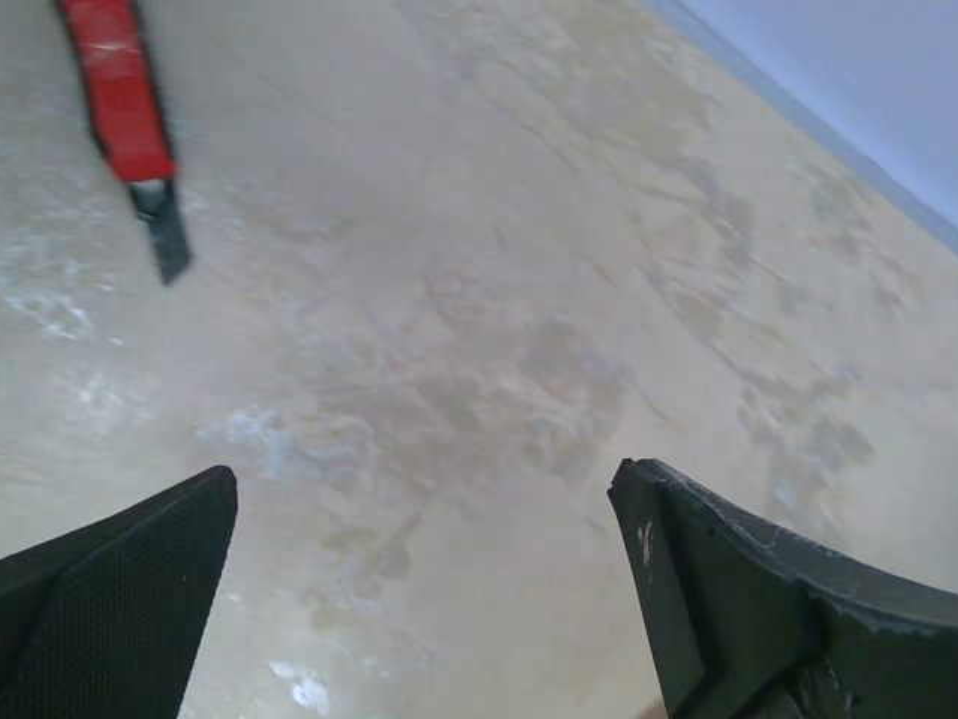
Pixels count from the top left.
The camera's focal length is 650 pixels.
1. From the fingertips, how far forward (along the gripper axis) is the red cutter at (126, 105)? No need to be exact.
19cm
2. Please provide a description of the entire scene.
A red and black utility knife with its blade exposed lies at the upper left on a beige, mottled surface that resembles stone. Two dark gripper fingers extend into view from the lower left and lower right corners. A pale, bluish-white area with a grey border crosses the upper right corner.
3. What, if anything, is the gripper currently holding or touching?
The gripper does not appear to be holding anything.
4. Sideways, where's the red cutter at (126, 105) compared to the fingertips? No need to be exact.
14cm to the left
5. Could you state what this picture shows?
The picture shows a red and black utility knife on a beige, mottled surface, viewed from above the two dark fingers of an open gripper.
